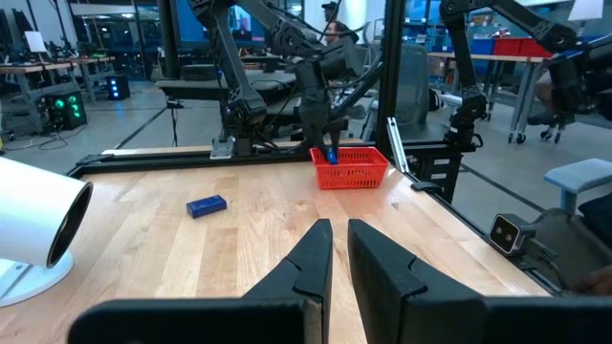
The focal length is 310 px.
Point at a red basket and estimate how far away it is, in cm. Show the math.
Location: (358, 172)
Edge pixels: (316, 168), (387, 167)
Span in pixels = √((387 − 316)² + (168 − 167)²) = 71 px
True span ≈ 14.0 cm
Distance from the camera = focal length × true span / span in pixels = 310 × 14.0 / 71 = 61.1 cm
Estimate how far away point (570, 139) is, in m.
3.507
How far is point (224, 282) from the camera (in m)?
0.379
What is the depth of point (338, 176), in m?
0.613
